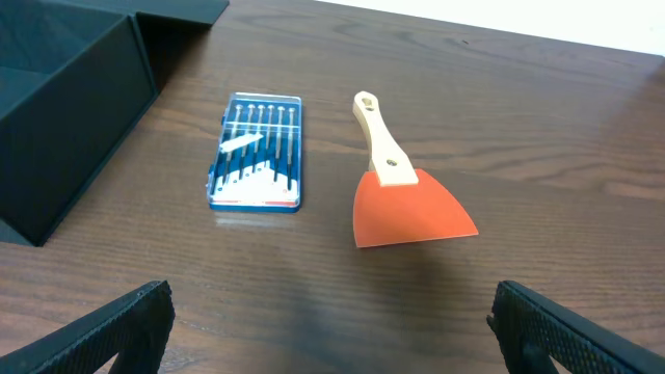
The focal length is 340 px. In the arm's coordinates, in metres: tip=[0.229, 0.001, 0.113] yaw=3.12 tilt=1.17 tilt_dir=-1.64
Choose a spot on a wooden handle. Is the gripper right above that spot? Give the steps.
Wooden handle: at (388, 155)
Spot straight below the gripper: below the image
Gap right in the image ≈ 0.061 m
Gap up in the image ≈ 0.182 m
Image right, in the arm's axes = (cos(yaw), sin(yaw)) = (cos(3.12), sin(3.12)) = (-1.000, 0.022)
Image up, in the arm's axes = (-sin(yaw), cos(yaw)) = (-0.022, -1.000)
Move = gap right × image right + gap up × image up = 0.061 × (-1.000, 0.022) + 0.182 × (-0.022, -1.000) = (-0.065, -0.181) m
Target = tip + move = (0.229, 0.001) + (-0.065, -0.181) = (0.164, -0.180) m
Distance to move = √((-0.065)² + (-0.181)²) = 0.192 m
Lined up (within 0.02 m)? 0.192 ≥ 0.02, so no
